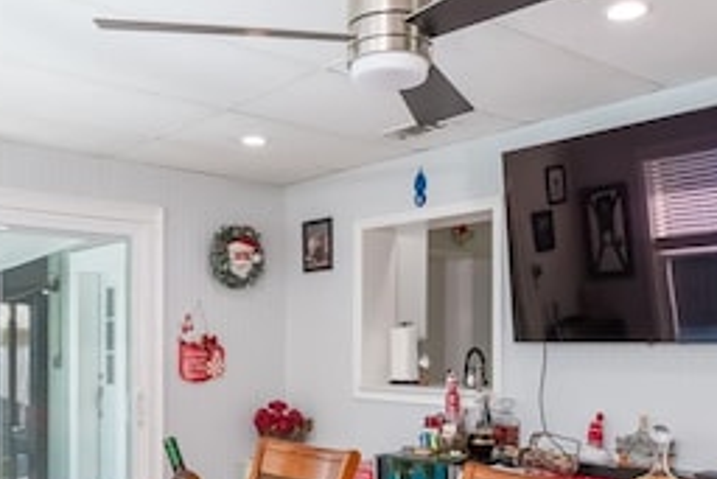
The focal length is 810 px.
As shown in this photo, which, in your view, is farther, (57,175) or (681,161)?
(57,175)

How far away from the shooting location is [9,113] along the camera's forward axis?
358 centimetres

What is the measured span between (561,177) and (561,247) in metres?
0.30

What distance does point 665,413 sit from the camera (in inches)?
135

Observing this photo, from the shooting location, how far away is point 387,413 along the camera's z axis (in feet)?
14.6

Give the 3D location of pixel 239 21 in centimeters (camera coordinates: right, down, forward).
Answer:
(-39, -68, 264)

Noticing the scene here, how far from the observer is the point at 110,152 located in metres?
4.31

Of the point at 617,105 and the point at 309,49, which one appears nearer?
the point at 309,49

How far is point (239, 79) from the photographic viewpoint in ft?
10.4

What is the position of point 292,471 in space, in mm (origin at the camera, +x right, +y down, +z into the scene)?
(-220, 766, 2587)

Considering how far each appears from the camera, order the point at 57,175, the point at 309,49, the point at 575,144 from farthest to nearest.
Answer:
the point at 57,175
the point at 575,144
the point at 309,49

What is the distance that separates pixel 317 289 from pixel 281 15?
256 cm

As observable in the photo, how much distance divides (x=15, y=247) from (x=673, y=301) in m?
3.16

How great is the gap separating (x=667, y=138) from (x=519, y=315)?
0.98 metres

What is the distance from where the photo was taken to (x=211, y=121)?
3754mm

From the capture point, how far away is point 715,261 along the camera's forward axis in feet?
10.5

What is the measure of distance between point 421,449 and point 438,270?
2.67 metres

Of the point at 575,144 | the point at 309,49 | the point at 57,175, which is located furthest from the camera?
the point at 57,175

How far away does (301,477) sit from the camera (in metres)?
2.55

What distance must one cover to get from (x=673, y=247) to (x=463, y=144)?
1.28 meters

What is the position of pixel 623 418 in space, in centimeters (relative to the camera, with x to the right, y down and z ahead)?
(111, 78, 355)

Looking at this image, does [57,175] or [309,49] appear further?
[57,175]

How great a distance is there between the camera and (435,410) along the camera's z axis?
14.0ft
